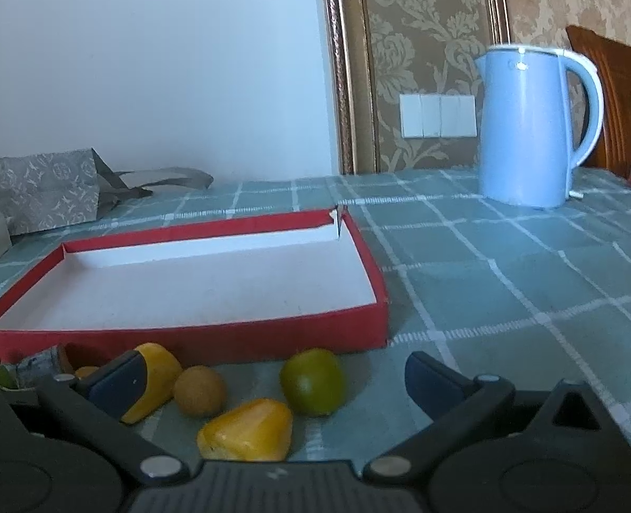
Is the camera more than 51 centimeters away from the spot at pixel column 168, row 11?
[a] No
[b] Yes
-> b
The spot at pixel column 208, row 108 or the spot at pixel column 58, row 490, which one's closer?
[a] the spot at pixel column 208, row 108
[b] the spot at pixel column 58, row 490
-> b
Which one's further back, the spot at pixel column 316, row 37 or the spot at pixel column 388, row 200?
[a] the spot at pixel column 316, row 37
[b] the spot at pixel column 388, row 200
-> a
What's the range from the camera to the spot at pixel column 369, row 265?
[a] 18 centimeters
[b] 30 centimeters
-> b
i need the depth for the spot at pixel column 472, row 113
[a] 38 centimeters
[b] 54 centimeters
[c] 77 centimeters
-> c
